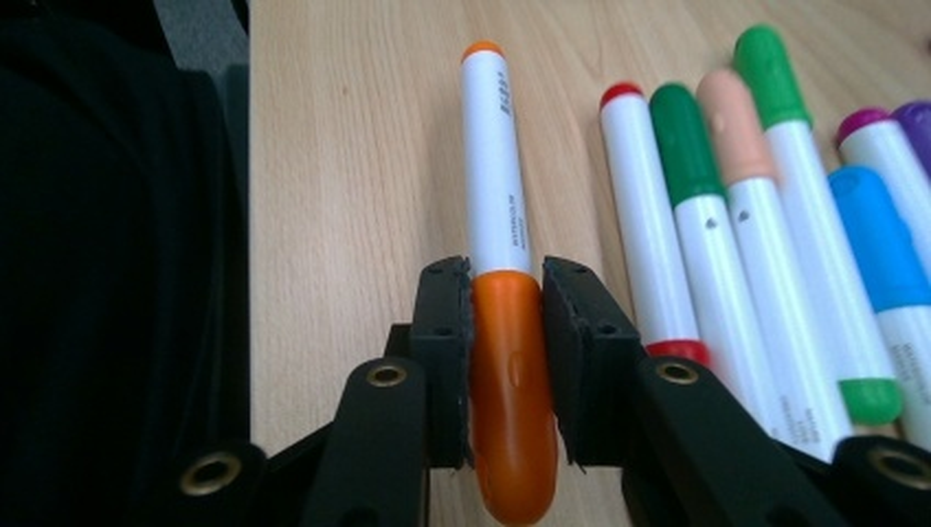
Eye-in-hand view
Q1. Which way, left or right, would the red marker at x=646, y=253 travel in the picture if someone kicked it straight at the orange marker at x=497, y=207?
1) left 2) right
A1. 1)

Q2. Which half of the frame is the worse place to drop a tool that must not touch the green marker at x=712, y=253, left or right?
1) left 2) right
A2. 2)

Q3. If the green marker at x=712, y=253 swapped spots with whatever lies at the centre of the frame, would the centre item head left or right?
1) right 2) left
A3. 1)

Q4. If I tell you to grab whichever is farther right in the image, which do you take, the red marker at x=646, y=253 or the orange marker at x=497, y=207?
1) the red marker 2) the orange marker
A4. 1)

